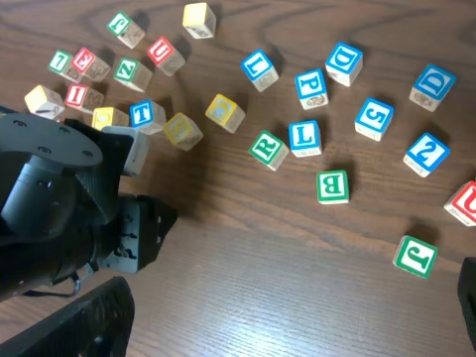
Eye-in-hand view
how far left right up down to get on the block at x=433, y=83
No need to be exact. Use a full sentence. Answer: Aiming the tool tip at the block at x=433, y=83 without moving forward requires 6 in right and 1 in up.
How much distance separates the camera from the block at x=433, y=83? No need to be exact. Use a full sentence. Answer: The camera is separated from the block at x=433, y=83 by 12 in.
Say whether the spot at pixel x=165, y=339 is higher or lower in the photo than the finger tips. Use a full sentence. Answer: In the photo, the spot at pixel x=165, y=339 appears lower than the finger tips.
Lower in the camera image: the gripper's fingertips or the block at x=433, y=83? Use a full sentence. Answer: In the camera image, the gripper's fingertips appear lower than the block at x=433, y=83.
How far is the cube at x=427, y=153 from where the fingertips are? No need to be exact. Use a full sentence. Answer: The straight-line distance between the gripper tips and the cube at x=427, y=153 is 10 in.
